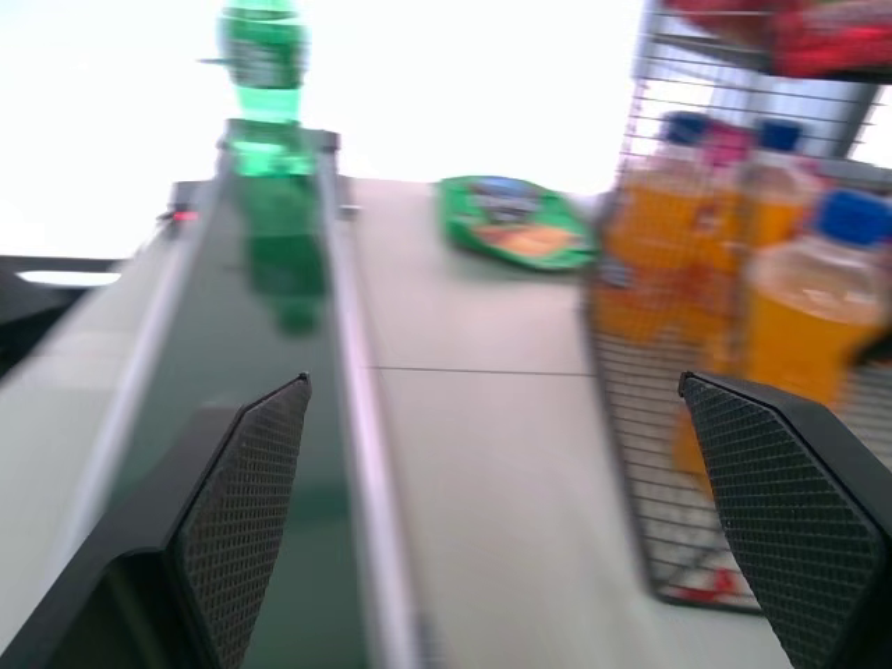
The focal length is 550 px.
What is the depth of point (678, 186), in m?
0.35
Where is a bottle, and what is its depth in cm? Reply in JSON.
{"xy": [646, 258], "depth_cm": 37.2}
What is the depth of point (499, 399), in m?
0.34
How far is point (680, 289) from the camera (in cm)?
38.1
